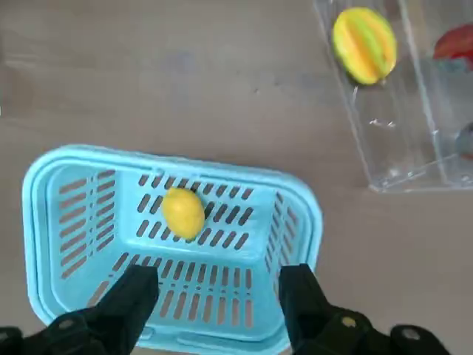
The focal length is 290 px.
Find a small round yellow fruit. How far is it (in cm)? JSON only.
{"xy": [183, 211], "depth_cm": 45.6}
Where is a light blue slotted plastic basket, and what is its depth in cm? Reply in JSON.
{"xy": [43, 245], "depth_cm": 34.3}
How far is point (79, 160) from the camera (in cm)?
31.1
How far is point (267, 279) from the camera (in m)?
0.44
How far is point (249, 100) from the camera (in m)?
0.46
